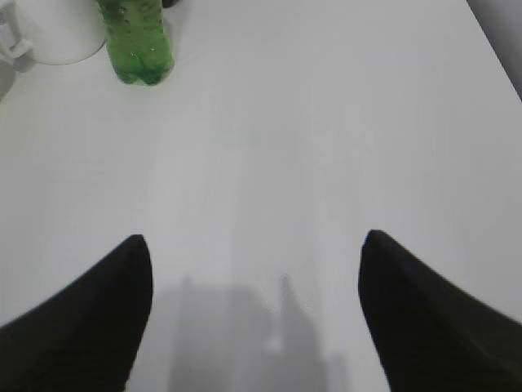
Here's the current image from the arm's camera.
offset from gripper axis to the green bottle - left by 90 mm / up by 39 mm
fingers to the green bottle forward along the tool axis - 238 mm
